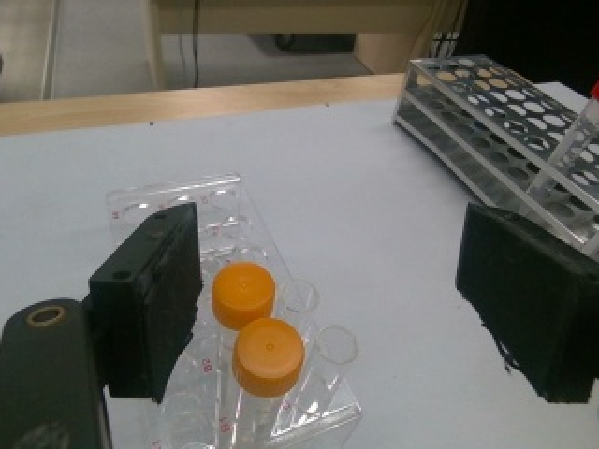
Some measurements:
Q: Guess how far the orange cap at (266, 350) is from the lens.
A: 0.116 m
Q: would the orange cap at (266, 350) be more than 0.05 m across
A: No
